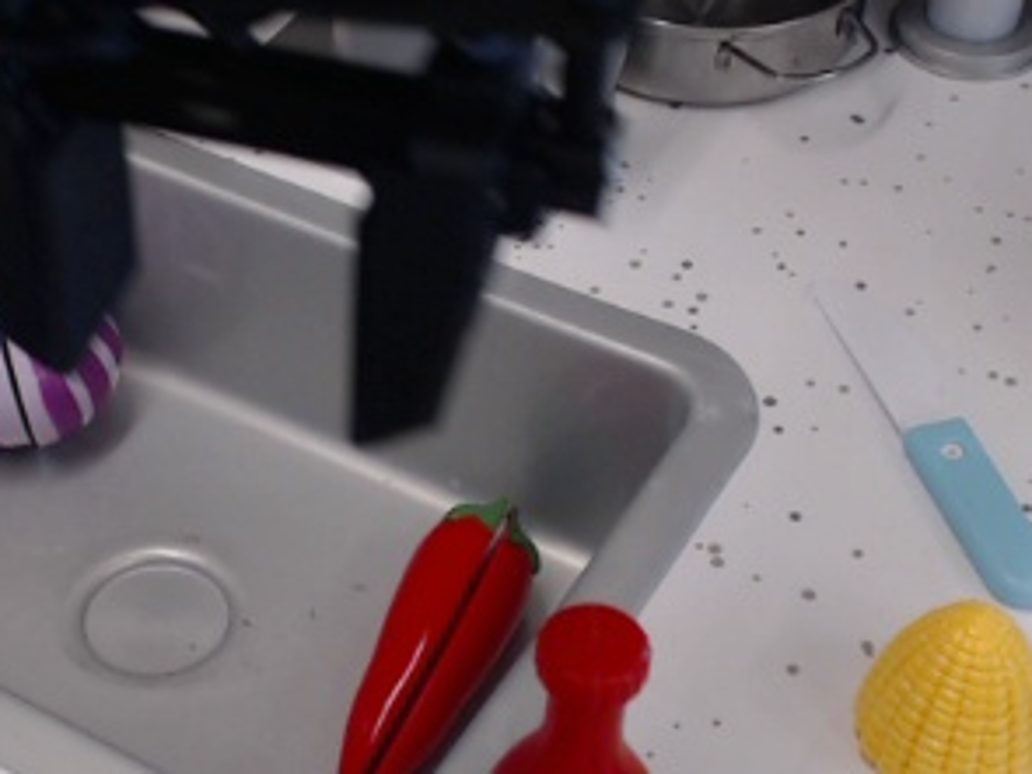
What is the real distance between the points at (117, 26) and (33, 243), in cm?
3.1
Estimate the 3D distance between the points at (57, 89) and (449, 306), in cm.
5.7
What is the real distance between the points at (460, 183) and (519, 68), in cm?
1.9
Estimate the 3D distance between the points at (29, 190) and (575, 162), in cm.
7.2
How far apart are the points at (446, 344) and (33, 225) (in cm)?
5.7
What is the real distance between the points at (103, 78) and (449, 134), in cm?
4.7
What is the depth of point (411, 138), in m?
0.25
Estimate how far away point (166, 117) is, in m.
0.27
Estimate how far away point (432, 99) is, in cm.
25.2
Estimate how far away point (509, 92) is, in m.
0.26
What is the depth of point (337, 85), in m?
0.26
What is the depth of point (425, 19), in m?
0.24
